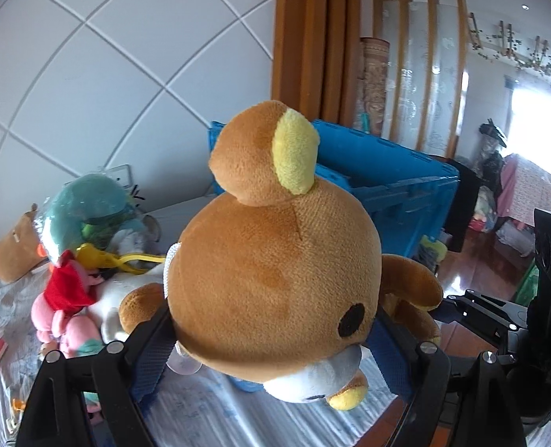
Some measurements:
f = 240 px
Farther one, the brown teddy bear at column 270, row 280 or pixel column 191, row 204? That would be pixel column 191, row 204.
distance camera pixel column 204, row 342 Maybe 3.1 inches.
Of the two, pixel column 276, row 301 and pixel column 353, row 171, which one is farther back? My answer is pixel column 353, row 171.
Tell me if pixel column 393, row 170 is farther away than pixel column 286, row 228. (yes/no) yes
Tell me the distance from the camera to pixel column 250, row 118. Somewhere near 3.0 inches.
Distance from the brown teddy bear at column 270, row 280 to pixel column 286, row 228? About 0.7 inches apart.
